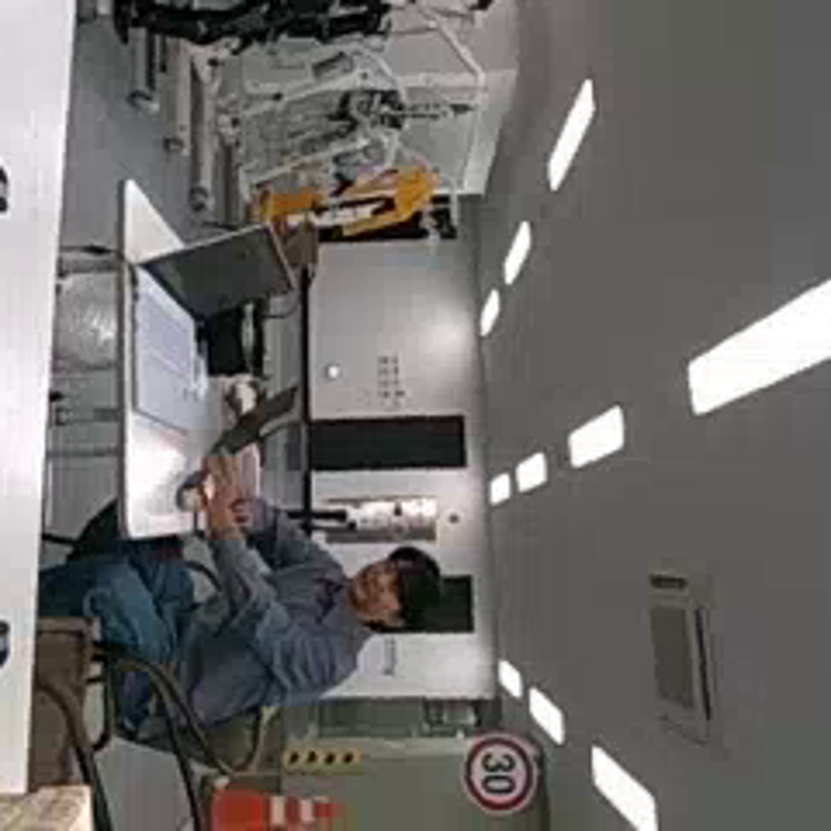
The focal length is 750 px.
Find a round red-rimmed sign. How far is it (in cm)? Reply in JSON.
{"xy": [500, 770], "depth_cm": 450.0}
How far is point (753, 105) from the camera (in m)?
3.170
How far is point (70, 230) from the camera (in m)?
2.778
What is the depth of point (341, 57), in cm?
508.8
